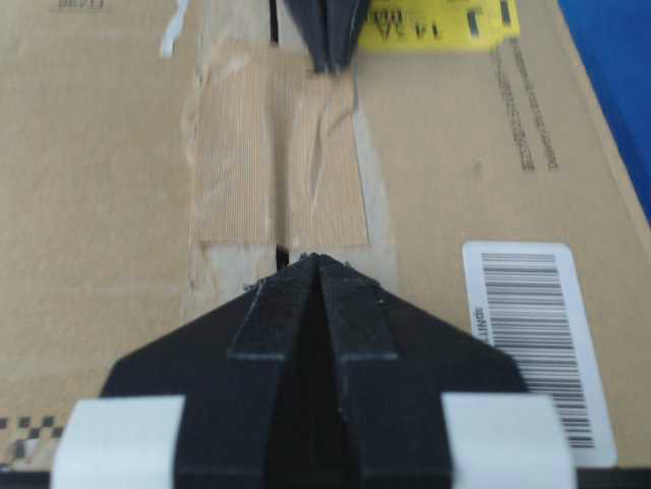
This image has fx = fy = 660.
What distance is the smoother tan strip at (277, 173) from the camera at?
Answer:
~19.2 cm
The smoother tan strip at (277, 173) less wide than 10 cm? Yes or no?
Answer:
Yes
